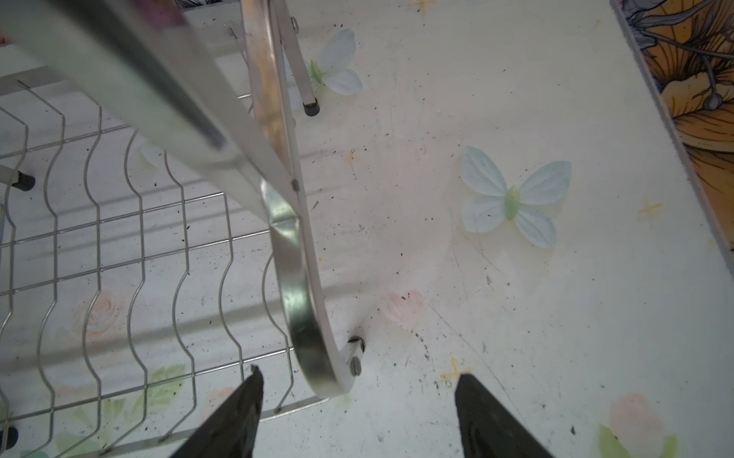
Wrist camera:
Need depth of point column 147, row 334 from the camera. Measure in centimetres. approximately 23.4 centimetres
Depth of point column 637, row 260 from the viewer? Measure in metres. approximately 0.229 metres
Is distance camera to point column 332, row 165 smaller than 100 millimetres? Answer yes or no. no
